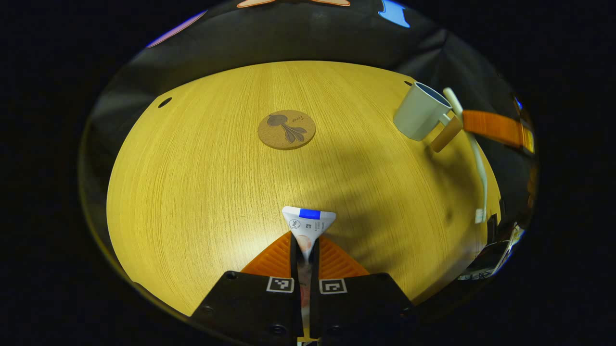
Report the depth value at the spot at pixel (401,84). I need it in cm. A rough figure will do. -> 36
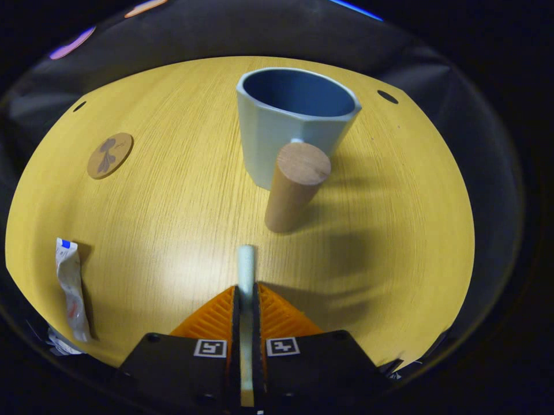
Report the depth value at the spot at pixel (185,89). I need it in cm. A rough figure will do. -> 22
